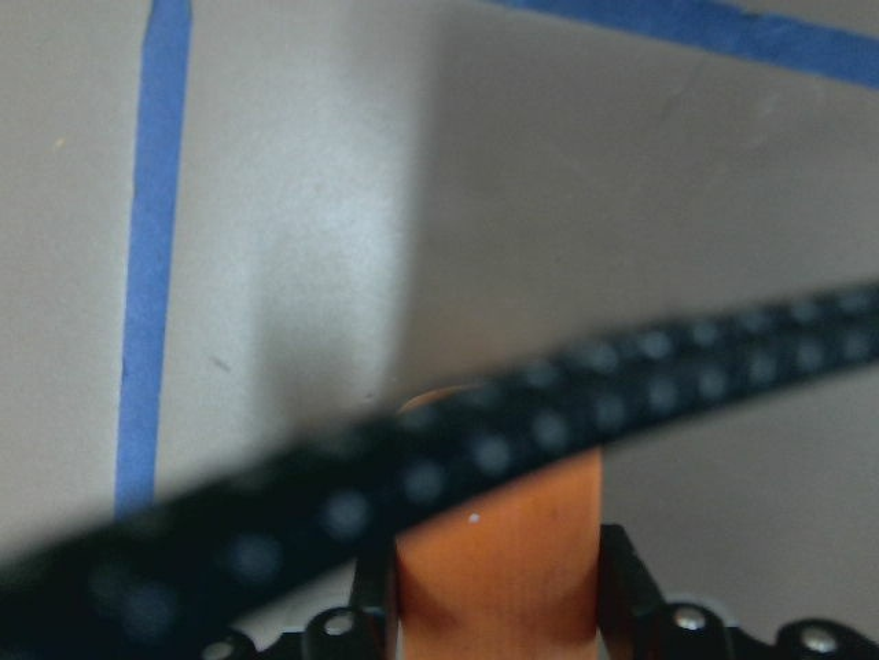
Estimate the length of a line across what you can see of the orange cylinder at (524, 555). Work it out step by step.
Actual size ≈ 4.1 cm
Edges: (398, 555), (596, 555)
Size in pixels = 596 - 398 = 198 px
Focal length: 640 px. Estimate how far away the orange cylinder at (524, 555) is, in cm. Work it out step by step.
Depth = focal length · actual size / size in pixels = 640 · 4.1 / 198 = 13.3 cm
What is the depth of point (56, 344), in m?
0.157
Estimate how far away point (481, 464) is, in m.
0.144
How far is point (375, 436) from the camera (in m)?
0.156
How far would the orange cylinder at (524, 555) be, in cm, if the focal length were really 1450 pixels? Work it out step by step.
Depth = focal length · actual size / size in pixels = 1450 · 4.1 / 198 = 30.0 cm
